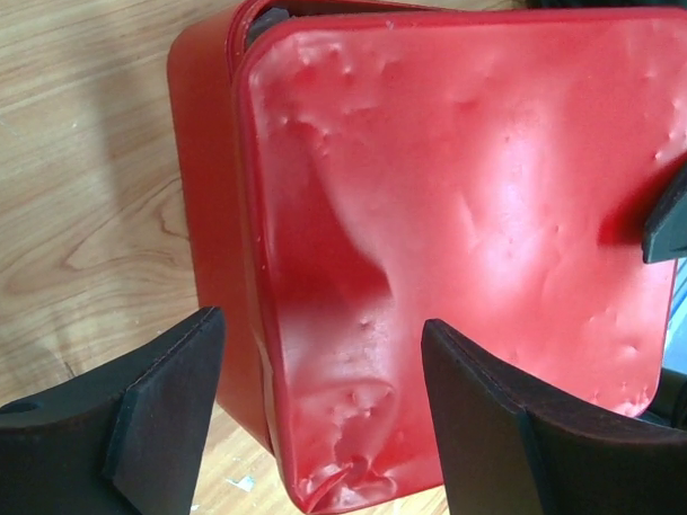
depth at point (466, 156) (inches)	6.4
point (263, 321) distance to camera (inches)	6.1
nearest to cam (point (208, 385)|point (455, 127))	point (208, 385)
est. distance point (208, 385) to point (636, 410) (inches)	8.0
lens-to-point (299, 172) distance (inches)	5.6
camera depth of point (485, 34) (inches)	6.1
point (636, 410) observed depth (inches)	9.1
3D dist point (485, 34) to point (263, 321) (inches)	4.5
